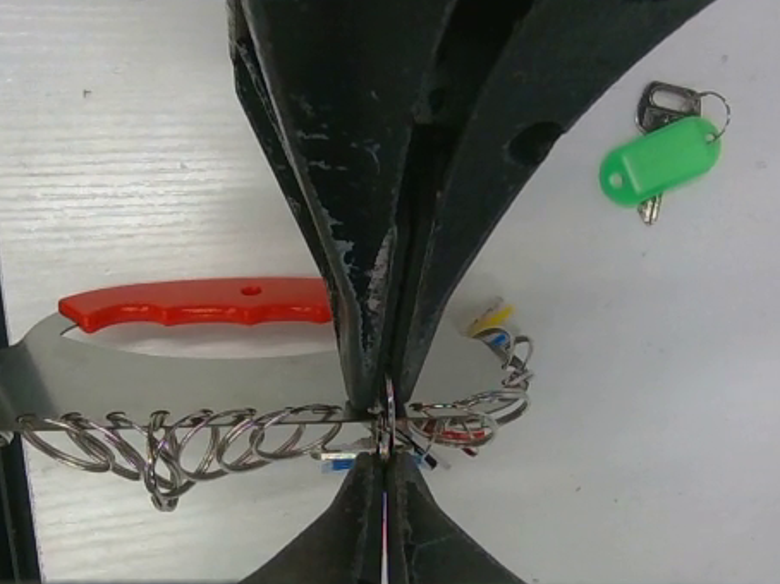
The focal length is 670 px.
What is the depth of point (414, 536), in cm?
9.5
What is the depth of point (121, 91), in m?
0.216
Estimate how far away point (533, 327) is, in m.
0.247
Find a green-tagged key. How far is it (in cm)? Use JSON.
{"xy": [672, 155], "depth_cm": 24.5}
